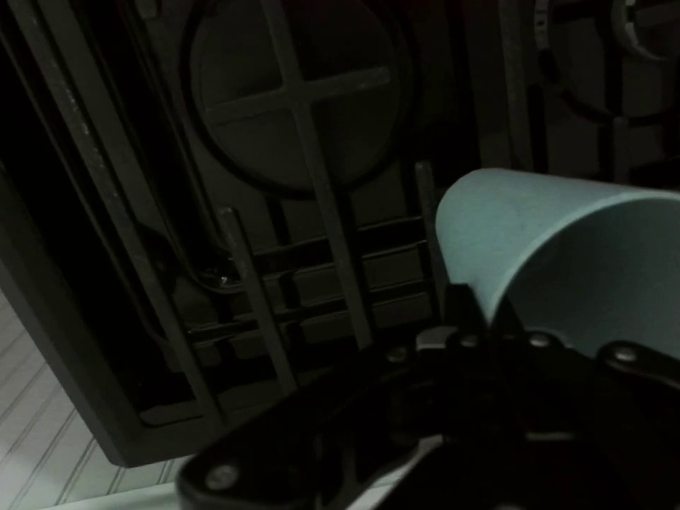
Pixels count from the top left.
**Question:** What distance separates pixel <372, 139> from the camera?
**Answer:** around 0.284 m

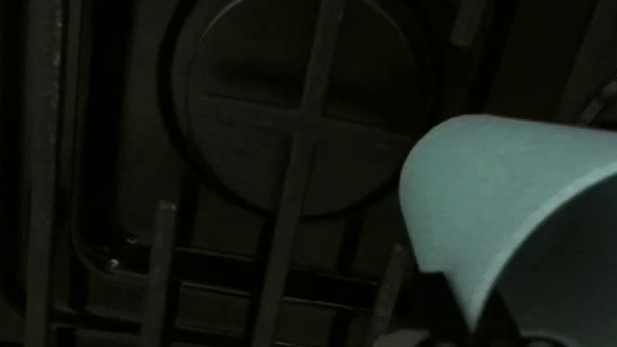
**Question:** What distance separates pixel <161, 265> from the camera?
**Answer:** around 0.309 m

